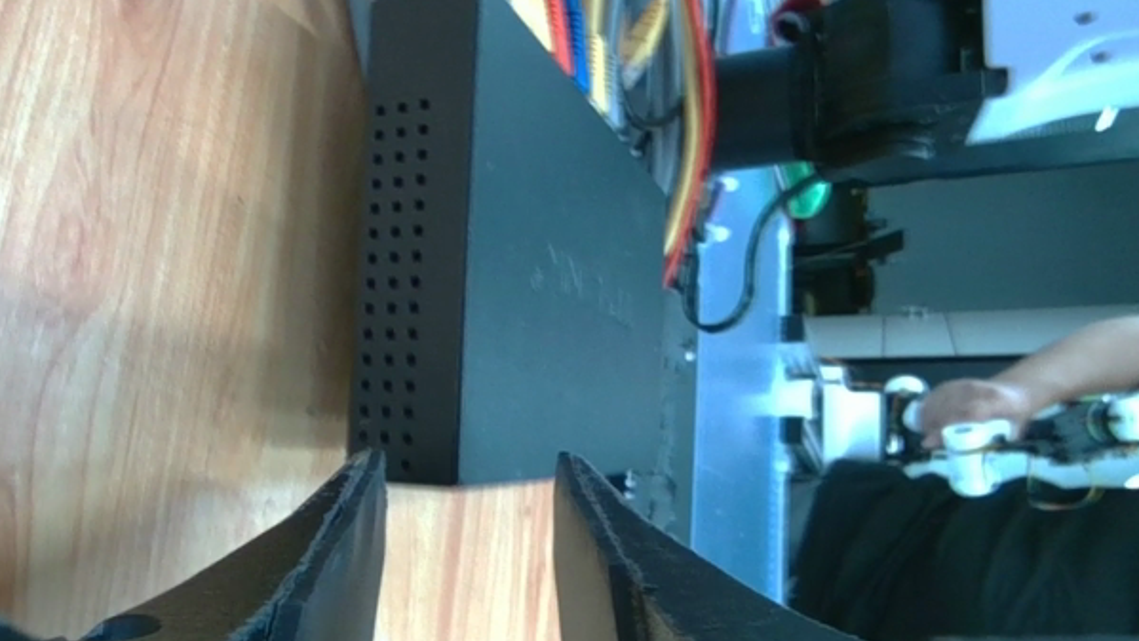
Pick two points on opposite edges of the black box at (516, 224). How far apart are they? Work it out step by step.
True size ≈ 9.6 cm
Endpoints: (502, 480), (527, 28)
Size in pixels = sqrt((527 - 502)^2 + (480 - 28)^2) = 453 px
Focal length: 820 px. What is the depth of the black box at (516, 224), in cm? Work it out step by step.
Distance = focal length * true size / size in pixels = 820 * 9.6 / 453 = 17.4 cm
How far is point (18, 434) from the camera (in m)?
0.119
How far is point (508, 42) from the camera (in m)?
0.167
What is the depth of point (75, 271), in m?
0.127
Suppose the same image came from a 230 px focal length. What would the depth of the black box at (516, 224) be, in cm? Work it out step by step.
Distance = focal length * true size / size in pixels = 230 * 9.6 / 453 = 4.9 cm
